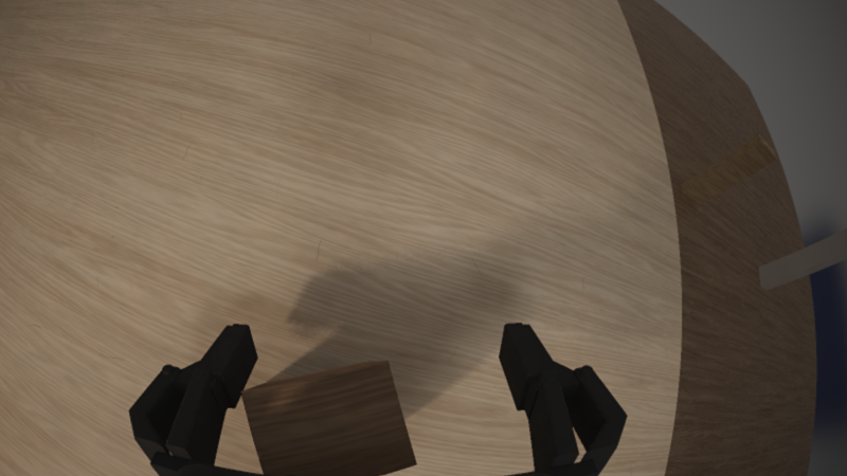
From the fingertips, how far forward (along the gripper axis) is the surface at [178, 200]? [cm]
6.0 cm from the fingertips.
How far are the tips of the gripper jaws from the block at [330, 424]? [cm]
It measures 4.4 cm.
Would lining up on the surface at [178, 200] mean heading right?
no
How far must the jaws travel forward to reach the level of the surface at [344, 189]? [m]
The surface at [344, 189]: 0.086 m.
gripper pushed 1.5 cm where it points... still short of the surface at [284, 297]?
yes
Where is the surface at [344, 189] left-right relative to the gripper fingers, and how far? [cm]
Approximately 2.1 cm to the left.
